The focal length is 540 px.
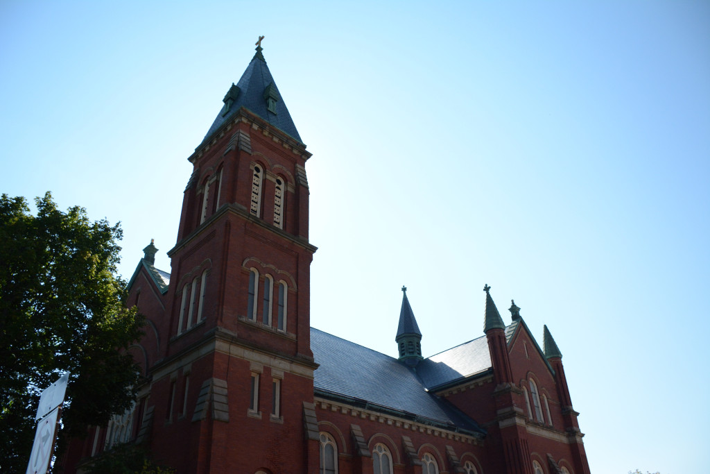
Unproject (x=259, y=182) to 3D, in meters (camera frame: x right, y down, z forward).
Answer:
(-4.85, -2.75, 27.27)

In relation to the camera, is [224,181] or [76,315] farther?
[224,181]

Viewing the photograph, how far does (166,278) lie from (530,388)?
25279mm

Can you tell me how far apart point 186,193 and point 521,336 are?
25.7m

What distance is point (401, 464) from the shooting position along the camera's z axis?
88.0ft

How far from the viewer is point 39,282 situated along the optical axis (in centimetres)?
1997

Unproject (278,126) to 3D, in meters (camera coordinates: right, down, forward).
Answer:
(-4.32, -6.21, 30.20)

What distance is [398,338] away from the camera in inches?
1834

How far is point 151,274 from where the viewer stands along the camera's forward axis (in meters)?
29.0

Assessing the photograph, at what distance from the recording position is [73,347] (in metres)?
20.3

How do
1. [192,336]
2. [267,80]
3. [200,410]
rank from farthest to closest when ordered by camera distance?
[267,80], [192,336], [200,410]

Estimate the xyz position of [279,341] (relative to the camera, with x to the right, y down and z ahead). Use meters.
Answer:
(-3.28, 4.49, 23.16)

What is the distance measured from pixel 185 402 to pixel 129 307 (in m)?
10.9

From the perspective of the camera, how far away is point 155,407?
22.4m

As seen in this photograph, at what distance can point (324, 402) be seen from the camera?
2480cm

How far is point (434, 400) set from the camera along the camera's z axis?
118ft

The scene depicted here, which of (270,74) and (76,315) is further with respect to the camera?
(270,74)

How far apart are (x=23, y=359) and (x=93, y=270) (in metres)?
4.23

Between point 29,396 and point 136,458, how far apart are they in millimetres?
4792

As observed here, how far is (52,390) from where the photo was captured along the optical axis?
11.4 meters

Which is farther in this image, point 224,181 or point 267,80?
point 267,80

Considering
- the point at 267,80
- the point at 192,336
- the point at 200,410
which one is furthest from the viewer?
the point at 267,80

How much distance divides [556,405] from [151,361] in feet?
93.0
